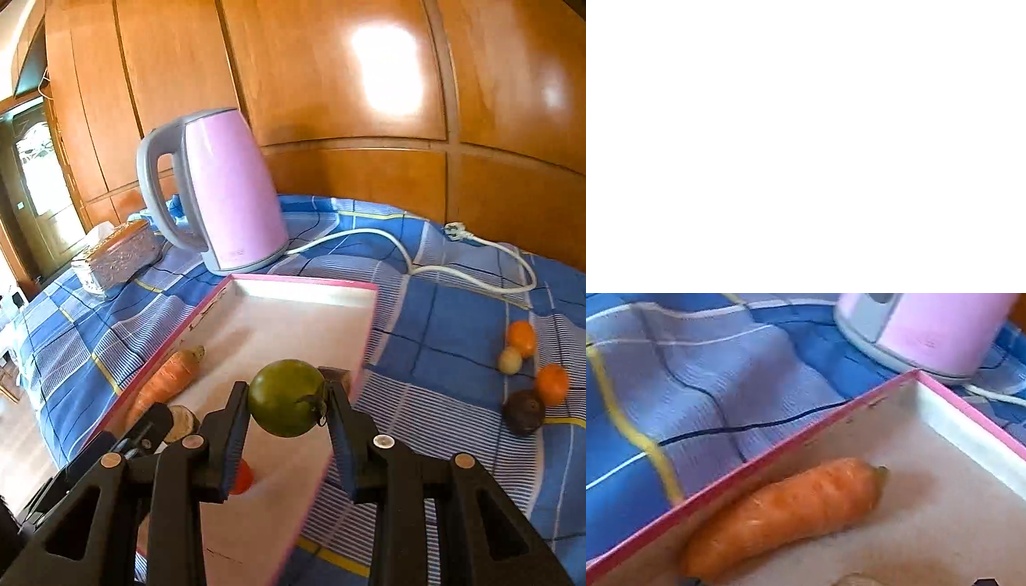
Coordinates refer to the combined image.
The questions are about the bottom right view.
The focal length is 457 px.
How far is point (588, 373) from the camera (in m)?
0.207
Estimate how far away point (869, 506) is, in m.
0.199
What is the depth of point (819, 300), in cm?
41.7
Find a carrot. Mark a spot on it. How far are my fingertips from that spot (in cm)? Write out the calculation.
Where the fingertips would meet: at (835, 581), depth ≈ 13.1 cm
Carrot: at (785, 514), depth ≈ 17.4 cm
Forward = object depth - fingertip depth = 17.4 - 13.1 = 4.3 cm
Right of the fingertips ≈ -1.9 cm
Down from the fingertips ≈ -1.5 cm
Straight-line distance = sqrt(forward^2 + right^2 + down^2) = sqrt(4.3^2 + (-1.9)^2 + (-1.5)^2) = 4.9 cm
